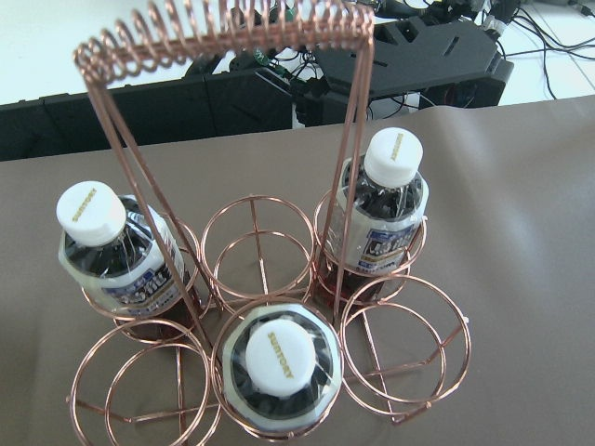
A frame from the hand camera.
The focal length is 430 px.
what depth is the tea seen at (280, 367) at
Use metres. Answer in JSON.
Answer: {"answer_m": 0.203}
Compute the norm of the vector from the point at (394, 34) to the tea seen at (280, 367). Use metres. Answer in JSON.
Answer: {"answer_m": 0.547}
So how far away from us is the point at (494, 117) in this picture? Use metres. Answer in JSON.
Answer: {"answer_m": 0.552}
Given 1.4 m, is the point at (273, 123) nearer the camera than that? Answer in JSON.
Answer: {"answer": true}
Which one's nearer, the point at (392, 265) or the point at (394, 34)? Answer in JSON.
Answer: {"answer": "point at (392, 265)"}
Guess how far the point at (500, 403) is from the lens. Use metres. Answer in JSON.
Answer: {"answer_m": 0.374}
